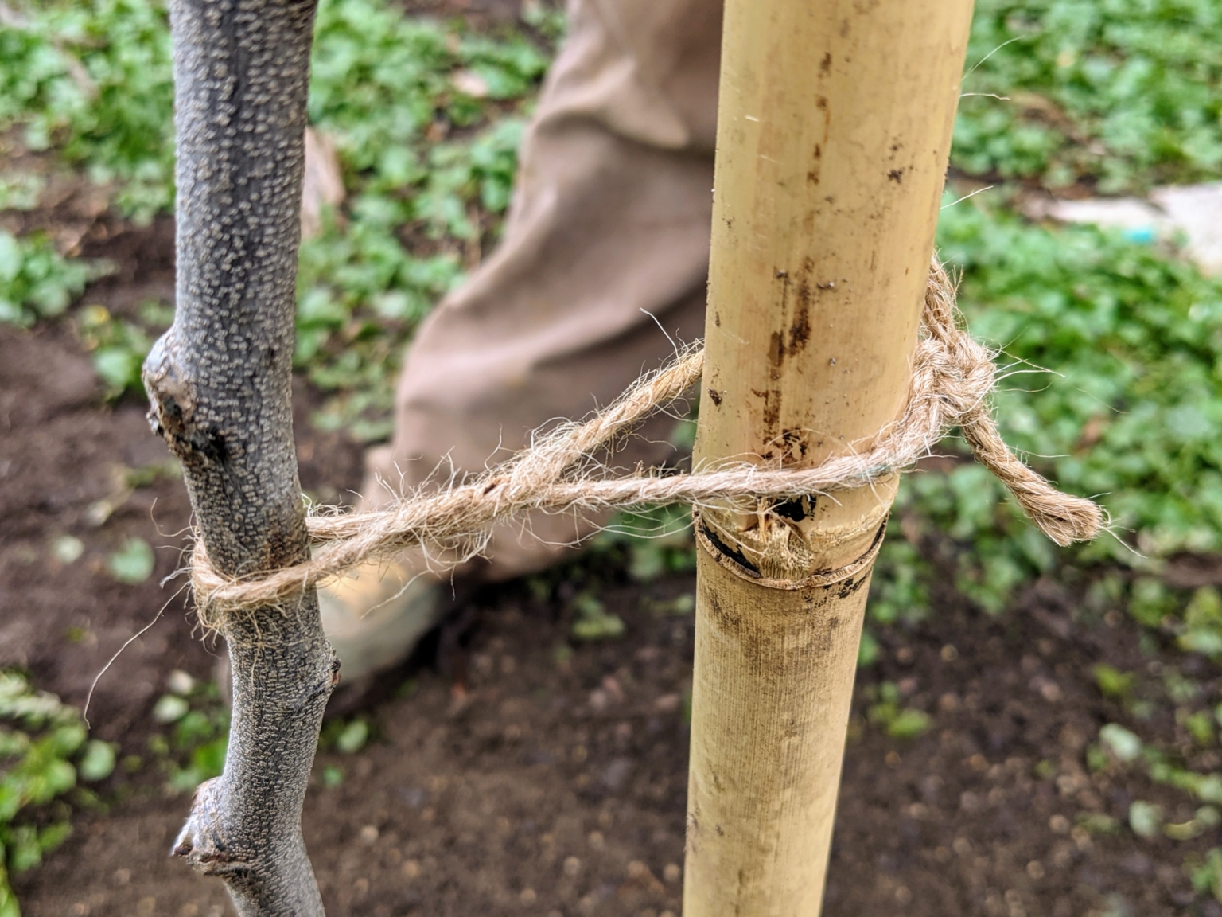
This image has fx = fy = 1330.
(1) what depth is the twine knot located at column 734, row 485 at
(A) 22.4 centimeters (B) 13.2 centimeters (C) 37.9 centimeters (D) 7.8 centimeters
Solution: (A) 22.4 centimeters
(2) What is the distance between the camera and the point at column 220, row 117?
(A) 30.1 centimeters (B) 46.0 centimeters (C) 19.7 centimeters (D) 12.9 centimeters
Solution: (C) 19.7 centimeters
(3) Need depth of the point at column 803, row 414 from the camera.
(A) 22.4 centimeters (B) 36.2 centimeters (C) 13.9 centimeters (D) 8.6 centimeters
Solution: (A) 22.4 centimeters
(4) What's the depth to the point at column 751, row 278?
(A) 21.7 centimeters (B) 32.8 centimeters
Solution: (A) 21.7 centimeters
